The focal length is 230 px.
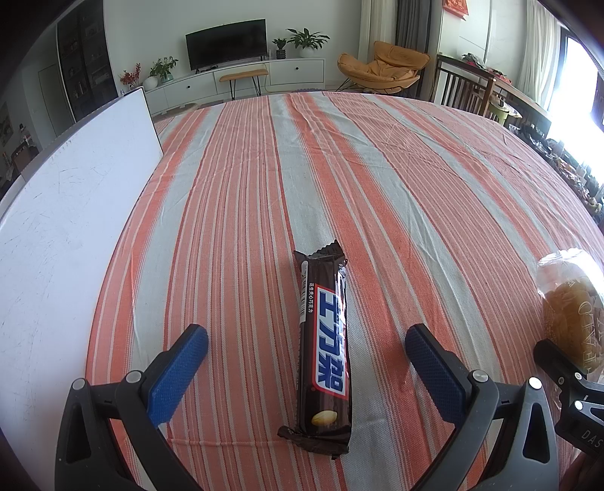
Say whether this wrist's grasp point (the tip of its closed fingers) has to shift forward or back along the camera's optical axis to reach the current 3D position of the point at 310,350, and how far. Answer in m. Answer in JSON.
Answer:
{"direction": "back", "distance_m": 0.040}

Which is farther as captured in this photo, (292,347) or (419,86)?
(419,86)

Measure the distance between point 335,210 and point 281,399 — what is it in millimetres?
128

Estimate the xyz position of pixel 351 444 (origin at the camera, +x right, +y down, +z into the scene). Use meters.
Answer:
(0.021, 0.085, 0.080)

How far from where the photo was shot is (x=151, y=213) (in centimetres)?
17.2

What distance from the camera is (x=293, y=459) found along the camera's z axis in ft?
0.250

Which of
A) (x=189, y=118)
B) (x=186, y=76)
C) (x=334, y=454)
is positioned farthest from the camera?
(x=186, y=76)

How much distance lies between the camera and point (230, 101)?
1.953m

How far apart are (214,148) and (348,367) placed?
25.9cm

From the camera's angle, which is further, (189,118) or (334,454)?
(189,118)

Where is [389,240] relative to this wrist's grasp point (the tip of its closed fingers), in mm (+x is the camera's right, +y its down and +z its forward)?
(57, -48, 20)

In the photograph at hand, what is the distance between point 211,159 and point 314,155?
11.0 cm

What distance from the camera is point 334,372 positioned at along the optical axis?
85mm

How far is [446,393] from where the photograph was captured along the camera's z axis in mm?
63

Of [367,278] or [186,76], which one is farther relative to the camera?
[186,76]

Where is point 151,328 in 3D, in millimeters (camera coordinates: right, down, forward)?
(-92, 41, 113)

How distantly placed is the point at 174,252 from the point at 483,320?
213 millimetres

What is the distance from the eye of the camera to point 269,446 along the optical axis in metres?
0.080

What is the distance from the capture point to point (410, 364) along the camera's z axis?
0.334 feet

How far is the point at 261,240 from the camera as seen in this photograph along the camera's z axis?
150 mm

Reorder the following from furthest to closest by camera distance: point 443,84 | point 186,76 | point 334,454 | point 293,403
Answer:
point 186,76, point 443,84, point 293,403, point 334,454

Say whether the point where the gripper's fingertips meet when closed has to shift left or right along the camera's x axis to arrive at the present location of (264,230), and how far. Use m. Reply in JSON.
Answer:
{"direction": "left", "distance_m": 0.027}

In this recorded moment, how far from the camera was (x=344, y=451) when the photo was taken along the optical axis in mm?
70

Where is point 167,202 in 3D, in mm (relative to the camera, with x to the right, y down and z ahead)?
(-124, -51, 179)

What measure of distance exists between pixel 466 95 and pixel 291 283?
2286 mm

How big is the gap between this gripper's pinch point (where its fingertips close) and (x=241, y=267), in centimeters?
4.9

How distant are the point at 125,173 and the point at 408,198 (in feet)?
0.848
